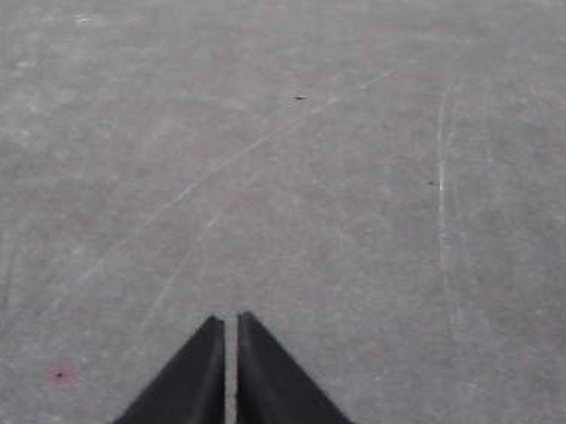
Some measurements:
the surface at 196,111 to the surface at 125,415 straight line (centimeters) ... 35
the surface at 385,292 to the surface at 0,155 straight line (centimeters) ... 22
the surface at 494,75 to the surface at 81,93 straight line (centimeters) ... 30
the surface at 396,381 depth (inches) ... 11
